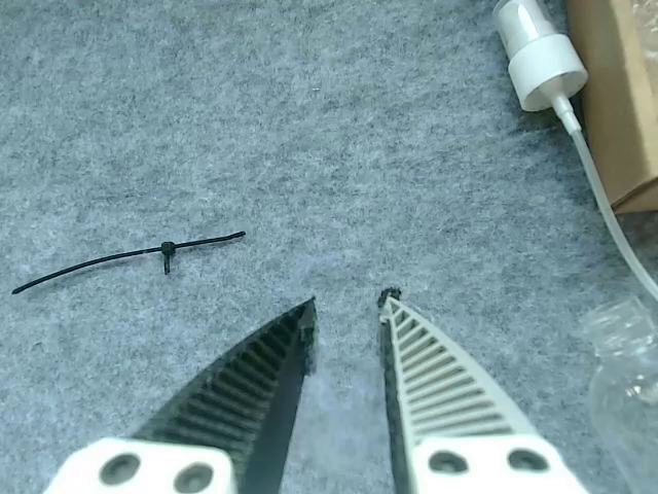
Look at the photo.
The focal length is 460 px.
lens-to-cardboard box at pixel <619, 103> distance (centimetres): 14.4
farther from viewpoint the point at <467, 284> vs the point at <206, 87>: point at <206, 87>
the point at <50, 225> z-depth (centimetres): 21.5
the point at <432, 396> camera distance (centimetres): 9.4
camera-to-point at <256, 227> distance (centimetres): 19.3
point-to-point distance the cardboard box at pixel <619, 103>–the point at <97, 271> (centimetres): 20.9
